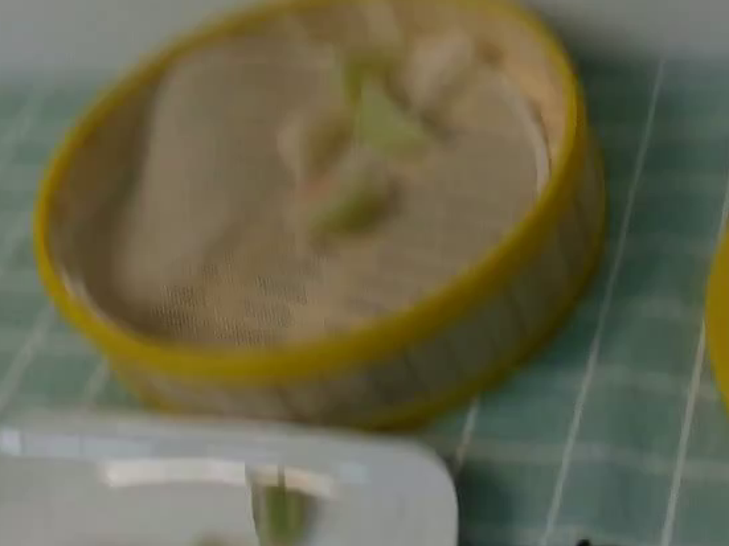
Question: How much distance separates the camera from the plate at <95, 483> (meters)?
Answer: ~0.538 m

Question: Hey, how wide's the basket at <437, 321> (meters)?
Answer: ~0.247 m

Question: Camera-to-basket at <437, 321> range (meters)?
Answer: ~0.475 m

